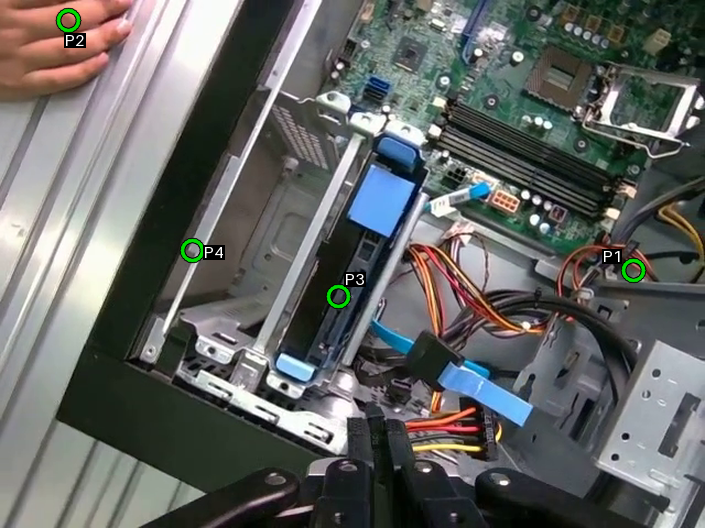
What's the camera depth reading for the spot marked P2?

323 millimeters

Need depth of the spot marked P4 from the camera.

185 millimeters

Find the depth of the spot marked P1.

291 millimeters

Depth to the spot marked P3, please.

198 millimeters

